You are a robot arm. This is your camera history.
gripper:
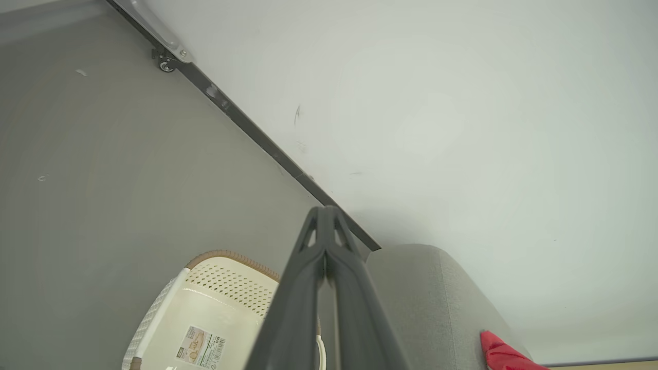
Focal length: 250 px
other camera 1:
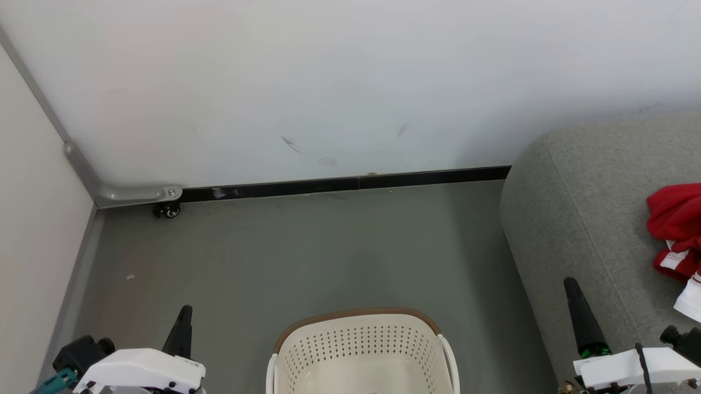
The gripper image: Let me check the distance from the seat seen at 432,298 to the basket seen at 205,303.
0.542 m
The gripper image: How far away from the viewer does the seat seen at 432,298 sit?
0.639 m
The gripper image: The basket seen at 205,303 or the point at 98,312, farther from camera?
the basket seen at 205,303
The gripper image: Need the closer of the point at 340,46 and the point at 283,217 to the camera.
the point at 340,46
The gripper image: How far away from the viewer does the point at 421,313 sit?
0.622 m
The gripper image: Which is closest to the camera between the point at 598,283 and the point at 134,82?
the point at 134,82
